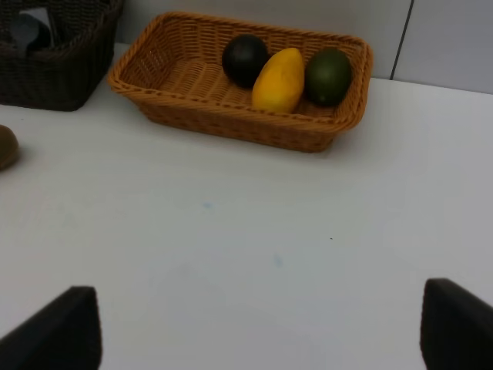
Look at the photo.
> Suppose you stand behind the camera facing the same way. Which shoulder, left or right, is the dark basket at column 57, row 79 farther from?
right
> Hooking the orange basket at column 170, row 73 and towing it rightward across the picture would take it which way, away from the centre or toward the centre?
toward the centre
